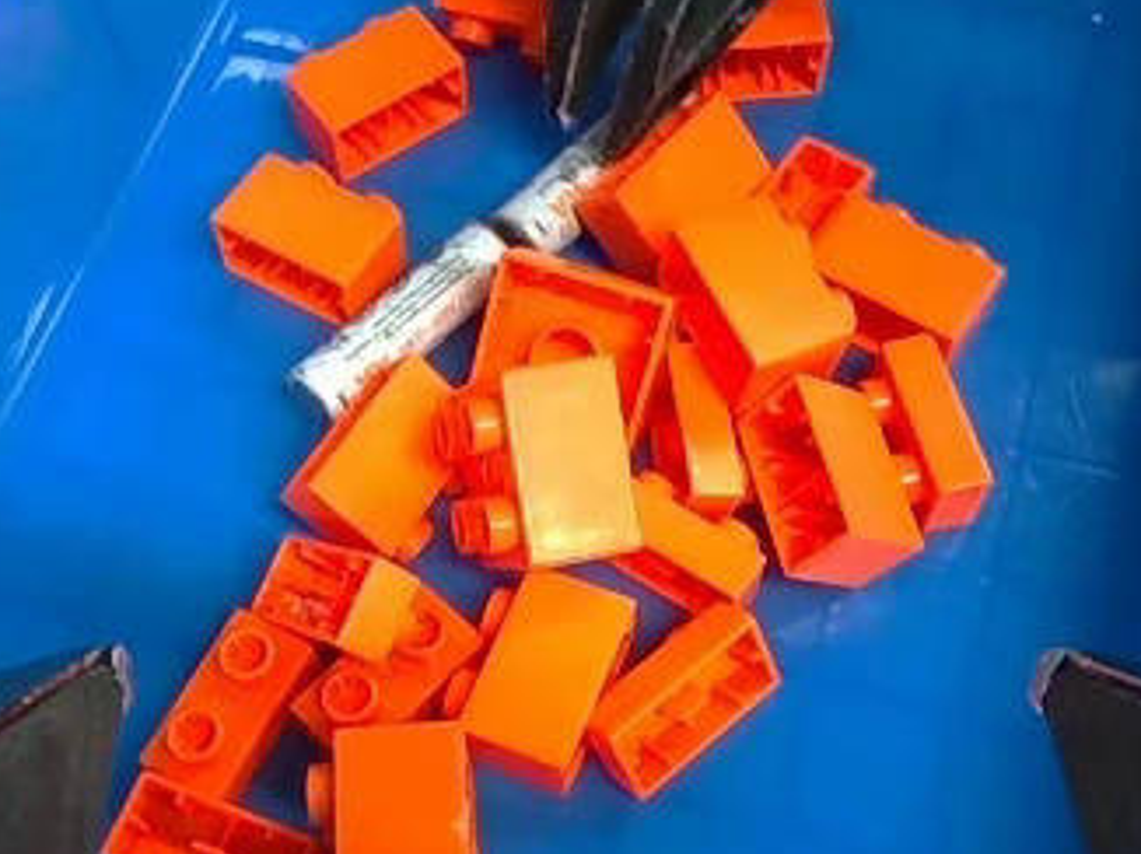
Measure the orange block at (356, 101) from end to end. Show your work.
Actual size ~ 3.2 cm
Opposite edges: (302, 132), (452, 49)
Size in the image = sqrt((452 - 302)**2 + (132 - 49)**2) = 171 px
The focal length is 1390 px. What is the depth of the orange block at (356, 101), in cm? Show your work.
Distance from the camera = focal length * actual size / size in the image = 1390 * 3.2 / 171 = 26.0 cm
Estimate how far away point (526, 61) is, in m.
0.27
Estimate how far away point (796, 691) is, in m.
0.22
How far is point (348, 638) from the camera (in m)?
0.20
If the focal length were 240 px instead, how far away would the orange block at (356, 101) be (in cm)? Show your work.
Distance from the camera = focal length * actual size / size in the image = 240 * 3.2 / 171 = 4.5 cm
